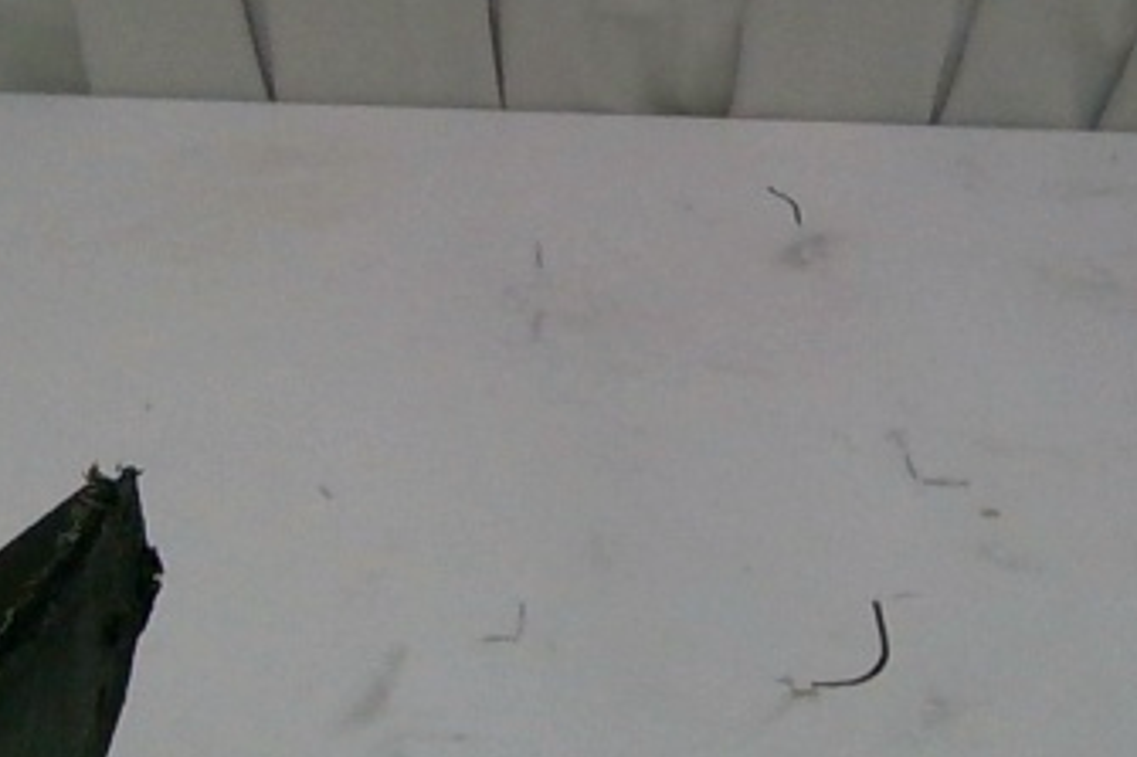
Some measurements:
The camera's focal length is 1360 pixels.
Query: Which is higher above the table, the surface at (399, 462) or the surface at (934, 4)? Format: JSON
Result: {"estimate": "surface at (934, 4)"}
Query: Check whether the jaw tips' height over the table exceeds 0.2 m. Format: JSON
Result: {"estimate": true}
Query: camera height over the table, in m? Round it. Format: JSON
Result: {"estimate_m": 0.33}
